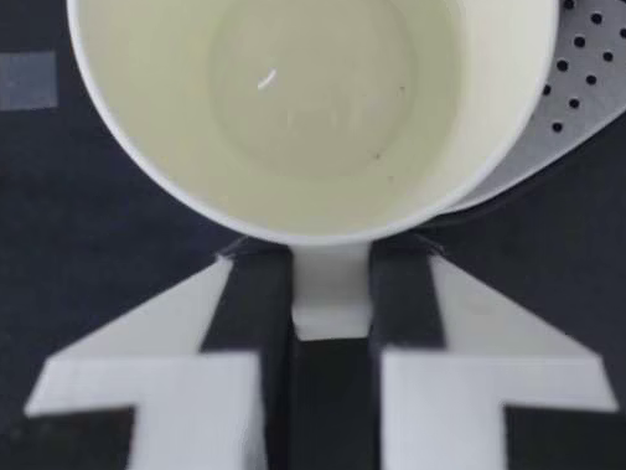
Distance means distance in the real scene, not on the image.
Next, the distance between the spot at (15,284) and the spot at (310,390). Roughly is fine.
10 cm
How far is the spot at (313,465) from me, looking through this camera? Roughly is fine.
25 cm
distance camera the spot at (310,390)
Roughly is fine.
25 cm
